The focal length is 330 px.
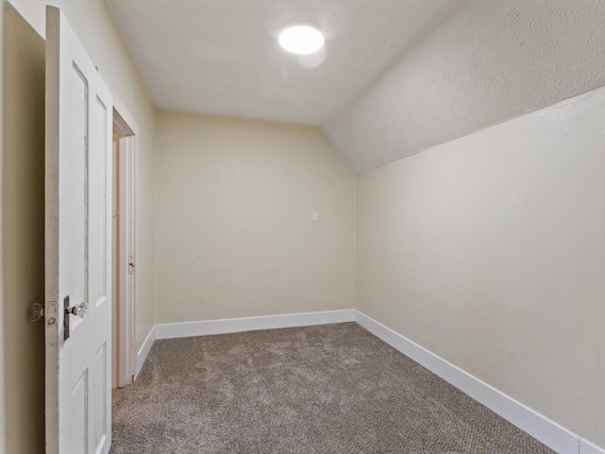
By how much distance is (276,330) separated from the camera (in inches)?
149

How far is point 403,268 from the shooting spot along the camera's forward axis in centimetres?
316

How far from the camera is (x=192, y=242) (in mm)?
3615

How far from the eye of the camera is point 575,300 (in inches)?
66.1

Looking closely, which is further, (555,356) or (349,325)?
(349,325)

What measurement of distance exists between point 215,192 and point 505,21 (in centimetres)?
293

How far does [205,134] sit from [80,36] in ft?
7.12

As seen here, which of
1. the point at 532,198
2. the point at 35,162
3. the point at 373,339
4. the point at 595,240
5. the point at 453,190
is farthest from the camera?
the point at 373,339

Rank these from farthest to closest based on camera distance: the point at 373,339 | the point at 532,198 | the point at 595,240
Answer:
the point at 373,339, the point at 532,198, the point at 595,240

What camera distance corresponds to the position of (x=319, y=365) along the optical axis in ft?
9.42

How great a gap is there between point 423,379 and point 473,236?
121cm

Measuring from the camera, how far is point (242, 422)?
2056 mm

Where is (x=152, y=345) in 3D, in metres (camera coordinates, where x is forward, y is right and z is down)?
(3.31, -1.50, 1.18)

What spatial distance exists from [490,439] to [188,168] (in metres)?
3.43

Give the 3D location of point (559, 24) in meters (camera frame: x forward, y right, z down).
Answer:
(1.47, 1.18, -0.92)

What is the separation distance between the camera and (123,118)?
2.17 meters

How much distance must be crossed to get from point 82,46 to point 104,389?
60.9 inches

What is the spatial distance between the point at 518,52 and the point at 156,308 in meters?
3.71

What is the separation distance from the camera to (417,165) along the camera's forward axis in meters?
2.96

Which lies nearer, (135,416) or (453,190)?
(135,416)

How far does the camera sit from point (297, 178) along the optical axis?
3939mm

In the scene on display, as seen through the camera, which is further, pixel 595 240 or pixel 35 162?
pixel 595 240

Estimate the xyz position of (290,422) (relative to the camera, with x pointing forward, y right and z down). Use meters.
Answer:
(2.05, -0.07, 1.23)
